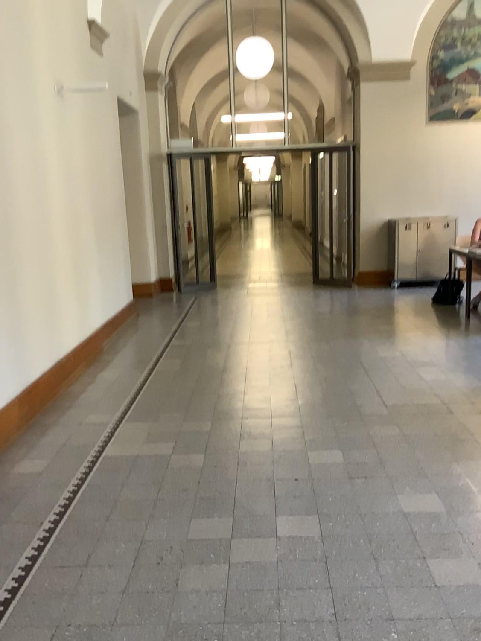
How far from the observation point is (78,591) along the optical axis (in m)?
2.66

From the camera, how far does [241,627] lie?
2384mm

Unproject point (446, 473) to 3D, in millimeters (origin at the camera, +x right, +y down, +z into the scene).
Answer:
(1096, 812, 3593)

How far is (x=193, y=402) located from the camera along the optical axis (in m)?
4.95

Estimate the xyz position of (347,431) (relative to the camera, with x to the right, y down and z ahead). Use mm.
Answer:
(678, 704, 4289)

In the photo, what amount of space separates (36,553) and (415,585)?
160cm

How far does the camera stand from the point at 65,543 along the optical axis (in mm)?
3037

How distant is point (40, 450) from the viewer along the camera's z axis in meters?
4.19

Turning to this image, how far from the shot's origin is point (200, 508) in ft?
10.9

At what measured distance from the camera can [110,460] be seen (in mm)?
3973

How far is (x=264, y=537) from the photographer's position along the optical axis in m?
3.03

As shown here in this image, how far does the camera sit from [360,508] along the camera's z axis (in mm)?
3260

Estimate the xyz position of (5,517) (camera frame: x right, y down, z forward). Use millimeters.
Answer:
(-1149, 965, 3308)
